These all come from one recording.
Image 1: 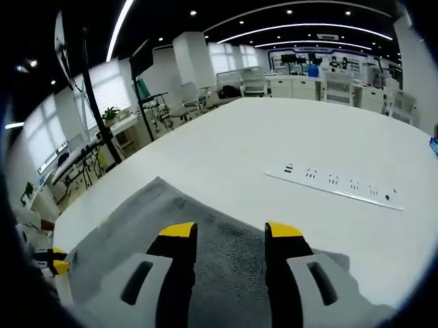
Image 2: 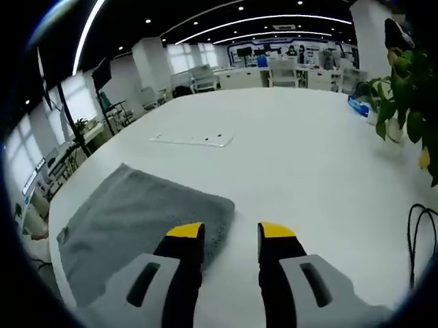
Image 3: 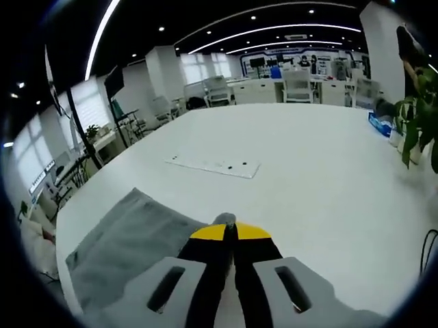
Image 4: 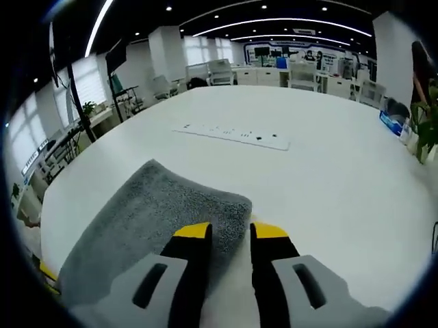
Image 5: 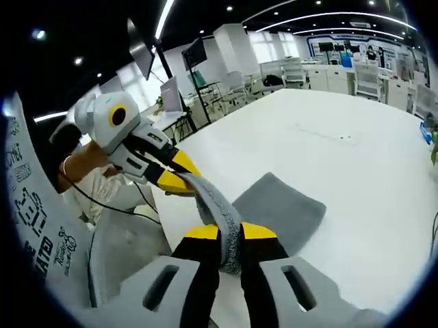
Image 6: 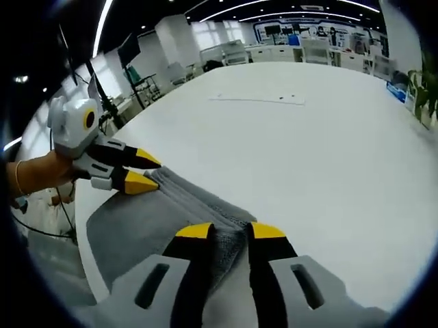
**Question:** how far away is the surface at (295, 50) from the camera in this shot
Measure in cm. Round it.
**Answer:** around 171 cm

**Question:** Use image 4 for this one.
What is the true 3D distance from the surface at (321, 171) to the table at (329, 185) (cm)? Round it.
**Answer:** around 3 cm

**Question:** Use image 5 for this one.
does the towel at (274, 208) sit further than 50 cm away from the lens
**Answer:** no

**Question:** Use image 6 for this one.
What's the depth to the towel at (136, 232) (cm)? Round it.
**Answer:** around 13 cm

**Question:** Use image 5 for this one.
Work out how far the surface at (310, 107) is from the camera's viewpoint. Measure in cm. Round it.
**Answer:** around 64 cm

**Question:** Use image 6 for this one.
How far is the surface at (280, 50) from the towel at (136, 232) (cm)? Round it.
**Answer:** around 274 cm

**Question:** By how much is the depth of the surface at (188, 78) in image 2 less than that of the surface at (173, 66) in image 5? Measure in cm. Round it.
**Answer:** 140 cm

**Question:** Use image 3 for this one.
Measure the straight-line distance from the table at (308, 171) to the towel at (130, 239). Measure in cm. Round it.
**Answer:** around 38 cm

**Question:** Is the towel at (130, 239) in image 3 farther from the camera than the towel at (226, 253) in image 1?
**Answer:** yes

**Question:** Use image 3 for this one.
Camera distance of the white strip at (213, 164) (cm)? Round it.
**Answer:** around 36 cm

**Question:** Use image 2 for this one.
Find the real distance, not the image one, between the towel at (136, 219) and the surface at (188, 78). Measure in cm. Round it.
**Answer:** around 294 cm

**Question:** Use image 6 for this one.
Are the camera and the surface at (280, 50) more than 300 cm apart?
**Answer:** no

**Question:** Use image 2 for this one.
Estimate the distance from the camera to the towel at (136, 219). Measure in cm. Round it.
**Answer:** around 19 cm

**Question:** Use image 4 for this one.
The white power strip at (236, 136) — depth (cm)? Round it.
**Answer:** around 30 cm

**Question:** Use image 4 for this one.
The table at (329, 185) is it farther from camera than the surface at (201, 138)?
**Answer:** no

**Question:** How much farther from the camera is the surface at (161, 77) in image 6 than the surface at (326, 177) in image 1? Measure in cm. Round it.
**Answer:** 367 cm

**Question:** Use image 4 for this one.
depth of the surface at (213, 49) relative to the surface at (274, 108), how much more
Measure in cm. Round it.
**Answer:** around 442 cm

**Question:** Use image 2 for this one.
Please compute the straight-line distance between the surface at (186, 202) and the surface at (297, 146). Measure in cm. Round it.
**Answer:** around 23 cm

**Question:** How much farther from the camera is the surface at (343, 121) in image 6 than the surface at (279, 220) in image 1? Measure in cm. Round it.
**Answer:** 4 cm

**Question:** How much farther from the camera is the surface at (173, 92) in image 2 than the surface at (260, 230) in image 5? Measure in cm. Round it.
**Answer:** 230 cm

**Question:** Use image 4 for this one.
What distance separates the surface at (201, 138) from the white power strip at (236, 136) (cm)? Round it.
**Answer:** around 8 cm

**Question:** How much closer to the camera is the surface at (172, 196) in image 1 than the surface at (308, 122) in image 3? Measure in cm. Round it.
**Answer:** 21 cm

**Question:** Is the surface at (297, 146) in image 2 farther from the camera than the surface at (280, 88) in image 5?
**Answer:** no

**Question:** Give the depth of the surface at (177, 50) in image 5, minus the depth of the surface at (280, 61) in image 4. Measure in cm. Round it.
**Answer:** 127 cm

